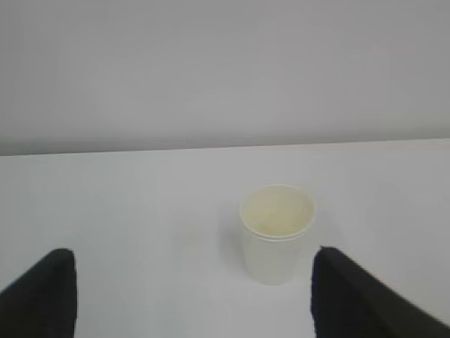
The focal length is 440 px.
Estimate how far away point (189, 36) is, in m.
0.56
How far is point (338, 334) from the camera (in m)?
0.10
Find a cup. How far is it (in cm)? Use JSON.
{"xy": [278, 212], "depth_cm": 46.5}
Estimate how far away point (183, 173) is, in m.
0.60
